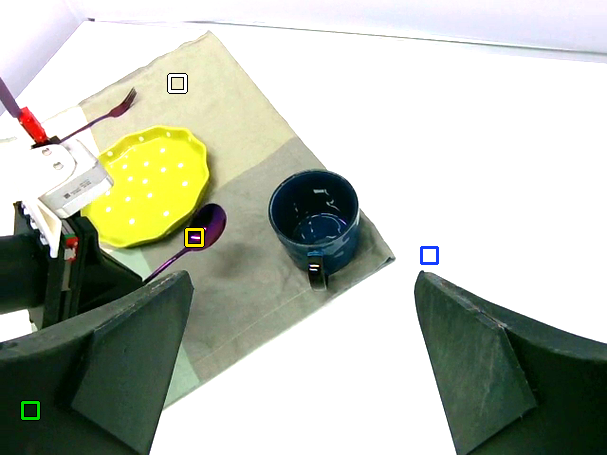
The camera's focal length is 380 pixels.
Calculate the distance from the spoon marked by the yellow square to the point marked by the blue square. 0.251 m
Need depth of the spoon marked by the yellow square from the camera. 0.379 m
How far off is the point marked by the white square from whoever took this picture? 0.621 m
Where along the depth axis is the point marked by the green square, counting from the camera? 0.064 m
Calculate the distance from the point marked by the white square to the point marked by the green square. 0.638 m
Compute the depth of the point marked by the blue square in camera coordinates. 0.409 m
